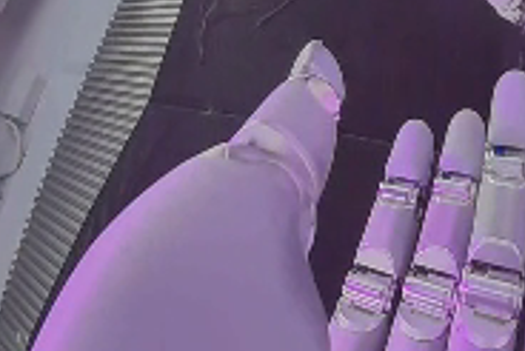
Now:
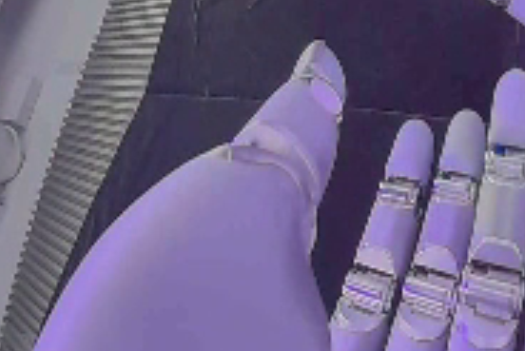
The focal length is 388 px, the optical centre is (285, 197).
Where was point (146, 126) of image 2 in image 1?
[148, 136]
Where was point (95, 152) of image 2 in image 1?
[96, 156]
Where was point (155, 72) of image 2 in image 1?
[159, 82]
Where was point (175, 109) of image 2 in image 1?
[178, 122]
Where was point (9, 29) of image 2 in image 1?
[15, 24]
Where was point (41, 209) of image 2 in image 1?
[39, 208]
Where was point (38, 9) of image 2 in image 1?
[45, 7]
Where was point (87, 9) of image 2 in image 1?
[93, 11]
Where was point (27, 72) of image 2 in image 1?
[31, 69]
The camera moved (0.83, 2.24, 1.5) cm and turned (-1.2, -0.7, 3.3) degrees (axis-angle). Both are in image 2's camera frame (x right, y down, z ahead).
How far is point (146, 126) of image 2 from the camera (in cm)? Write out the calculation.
Same point in image 1: (148, 136)
Lens distortion: too large to triangulate
Estimated depth ~ 117.3 cm
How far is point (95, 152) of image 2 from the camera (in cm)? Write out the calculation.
Same point in image 1: (96, 156)
Lens distortion: too large to triangulate
Estimated depth ~ 135.7 cm
